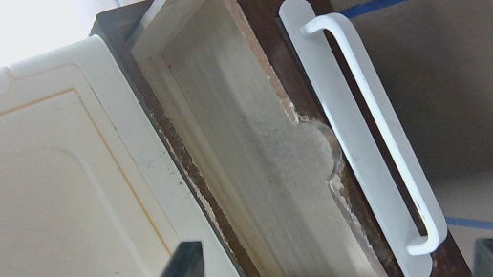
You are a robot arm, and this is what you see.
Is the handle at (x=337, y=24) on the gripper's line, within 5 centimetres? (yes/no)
No.
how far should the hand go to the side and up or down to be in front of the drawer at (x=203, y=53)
11.2 centimetres to the left and 6.0 centimetres up.
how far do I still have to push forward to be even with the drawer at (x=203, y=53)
27.2 centimetres.
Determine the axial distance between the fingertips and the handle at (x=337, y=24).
12.1 centimetres.
